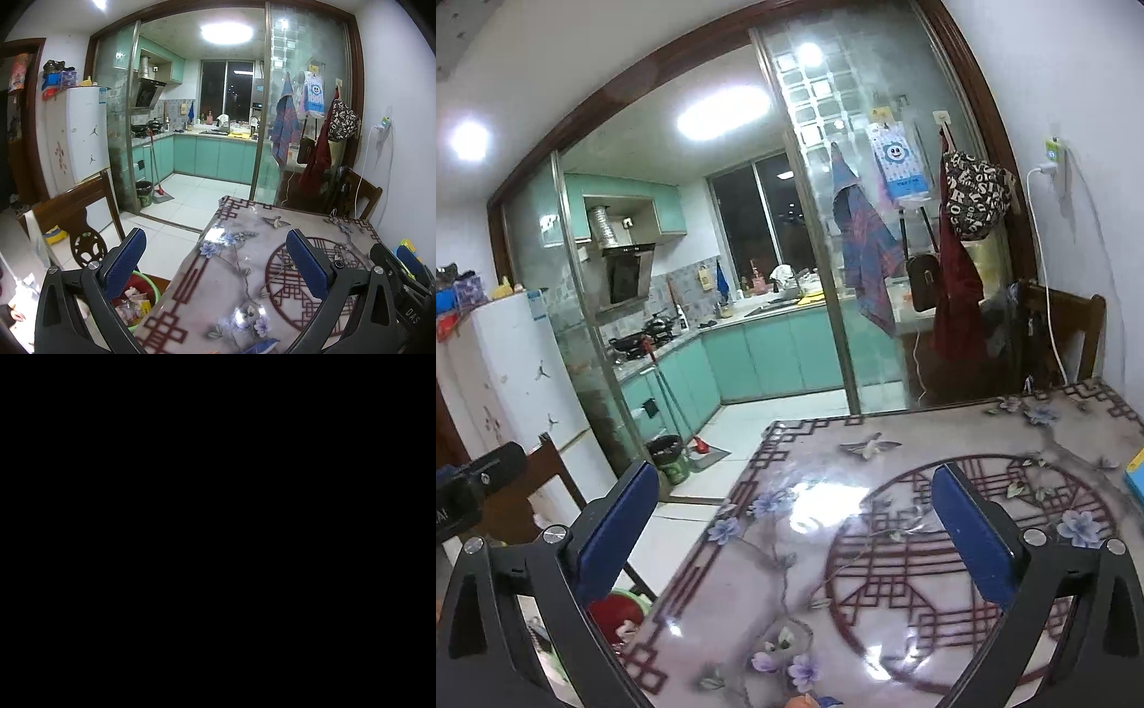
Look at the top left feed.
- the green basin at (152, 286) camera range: 43 cm
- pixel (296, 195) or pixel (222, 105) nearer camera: Pixel (296, 195)
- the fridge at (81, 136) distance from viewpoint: 108 cm
